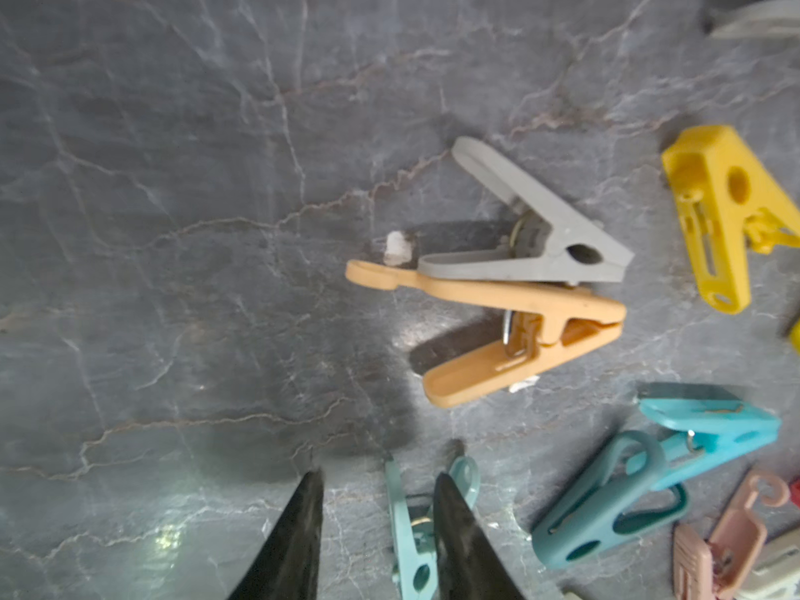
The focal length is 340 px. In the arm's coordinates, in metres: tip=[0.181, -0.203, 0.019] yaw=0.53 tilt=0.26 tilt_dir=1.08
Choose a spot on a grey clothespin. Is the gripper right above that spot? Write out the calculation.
Grey clothespin: at (578, 255)
Spot straight below the gripper: (368, 462)
Error right in the image ~ 0.056 m
Error up in the image ~ 0.060 m
Image right, in the arm's axes = (cos(yaw), sin(yaw)) = (cos(0.53), sin(0.53)) = (0.863, 0.506)
Image up, in the arm's axes = (-sin(yaw), cos(yaw)) = (-0.506, 0.863)
Move = error right * image right + error up * image up = 0.056 * (0.863, 0.506) + 0.060 * (-0.506, 0.863) = (0.018, 0.080) m
New position = tip + move = (0.181, -0.203) + (0.018, 0.080) = (0.199, -0.123) m
Length of the move = sqrt(0.018**2 + 0.080**2) = 0.082 m
Lined up (within 0.02 m)? 0.082 >= 0.02, so no
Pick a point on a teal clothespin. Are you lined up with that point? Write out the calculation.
Teal clothespin: at (415, 548)
Spot straight below the gripper: (368, 462)
Error right in the image ~ 0.013 m
Error up in the image ~ -0.026 m
Image right, in the arm's axes = (cos(yaw), sin(yaw)) = (cos(0.53), sin(0.53)) = (0.863, 0.506)
Image up, in the arm's axes = (-sin(yaw), cos(yaw)) = (-0.506, 0.863)
Move = error right * image right + error up * image up = 0.013 * (0.863, 0.506) + (-0.026) * (-0.506, 0.863) = (0.024, -0.016) m
New position = tip + move = (0.181, -0.203) + (0.024, -0.016) = (0.205, -0.219) m
Length of the move = sqrt(0.024**2 + (-0.016)**2) = 0.029 m
Lined up (within 0.02 m)? 0.029 >= 0.02, so no
